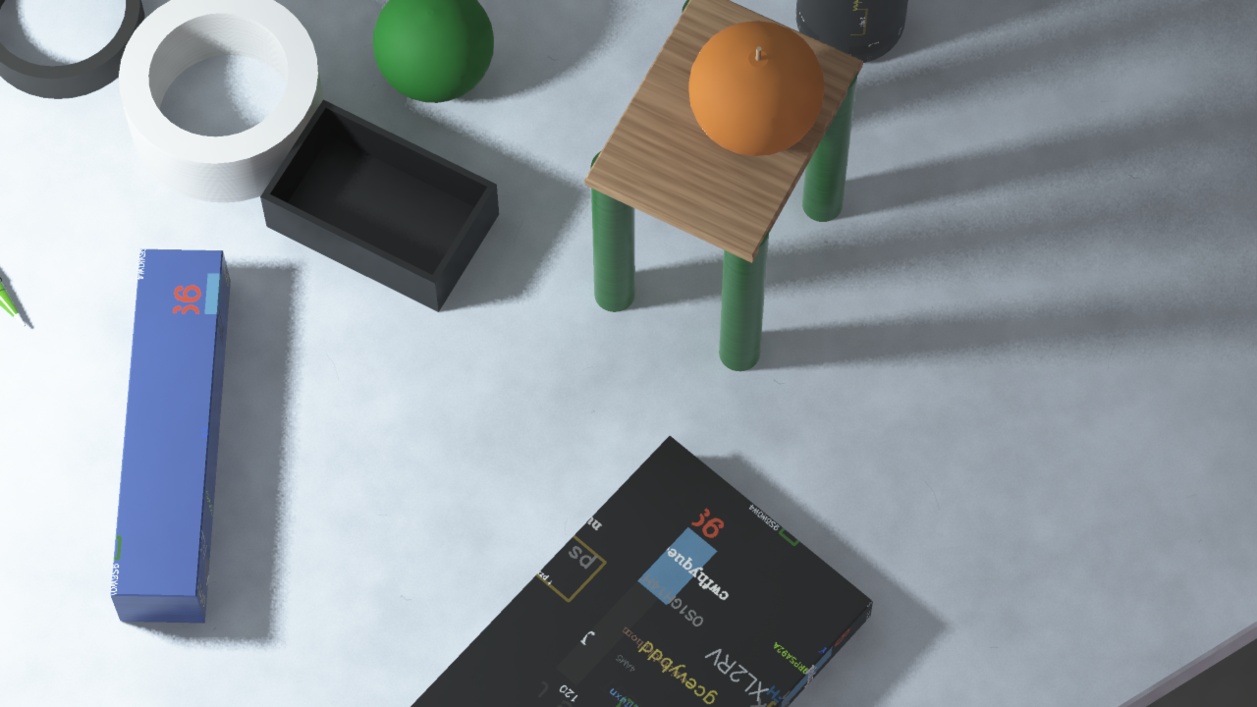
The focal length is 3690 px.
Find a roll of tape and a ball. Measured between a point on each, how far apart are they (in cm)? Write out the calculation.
Roll of tape: at (196, 41), depth: about 204.1 cm
Ball: at (433, 47), depth: about 199.5 cm
Offset in the image plane: about 13.3 cm
Depth offset = 204.1 - 199.5 = 4.6 cm
Straight-line distance = sqrt(offset in the image plane^2 + depth offset^2) = sqrt(13.3^2 + 4.6^2) = 14.1 cm
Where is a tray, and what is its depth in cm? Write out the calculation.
Position in the image: (380, 205)
Opposite edges: (286, 158), (475, 252)
Span in pixels = sqrt((475 - 286)^2 + (252 - 158)^2) = 211 px
Actual span: about 11.5 cm
Distance = focal length * actual span / span in pixels = 3690 * 11.5 / 211 = 201.1 cm
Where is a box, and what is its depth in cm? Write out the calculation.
Position in the image: (171, 437)
Opposite edges: (156, 621), (184, 249)
Span in pixels = sqrt((184 - 156)^2 + (621 - 249)^2) = 373 px
Actual span: about 20.2 cm
Distance = focal length * actual span / span in pixels = 3690 * 20.2 / 373 = 199.8 cm
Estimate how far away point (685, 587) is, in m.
1.910
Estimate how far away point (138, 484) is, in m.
1.915
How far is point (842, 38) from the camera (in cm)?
202.8
